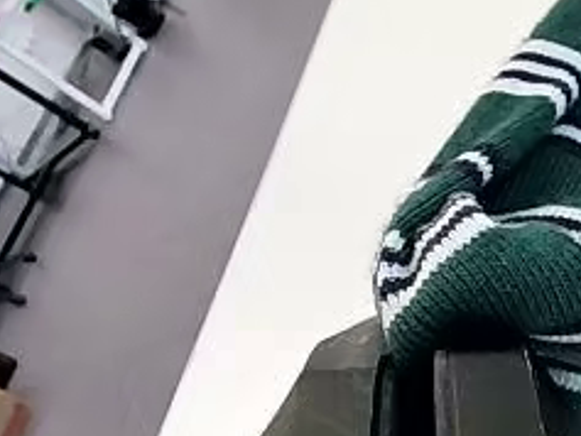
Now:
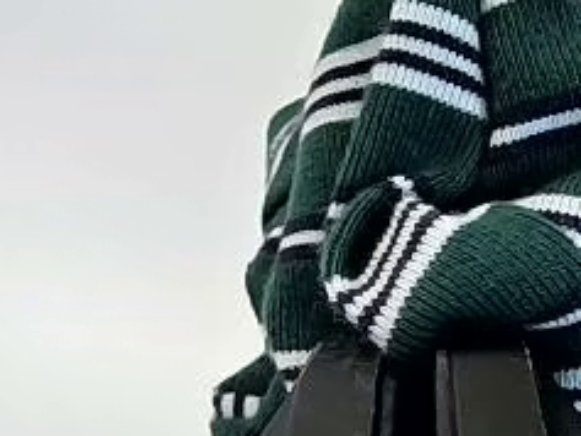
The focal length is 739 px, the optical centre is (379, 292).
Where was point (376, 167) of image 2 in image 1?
moved
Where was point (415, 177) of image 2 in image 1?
moved
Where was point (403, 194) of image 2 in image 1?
moved
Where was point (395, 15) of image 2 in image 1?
moved
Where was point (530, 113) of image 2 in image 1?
moved
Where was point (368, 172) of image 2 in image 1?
moved
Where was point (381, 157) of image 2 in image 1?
moved
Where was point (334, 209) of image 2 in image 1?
moved
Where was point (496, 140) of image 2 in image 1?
moved
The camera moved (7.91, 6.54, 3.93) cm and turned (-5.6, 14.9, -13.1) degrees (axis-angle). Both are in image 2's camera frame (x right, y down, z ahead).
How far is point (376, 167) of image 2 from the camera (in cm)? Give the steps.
Match in image 1: it moved, so can't triangulate
Depth by eye ~ 9.8 cm
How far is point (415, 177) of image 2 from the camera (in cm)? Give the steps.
Match in image 1: it moved, so can't triangulate
Depth by eye ~ 9.8 cm
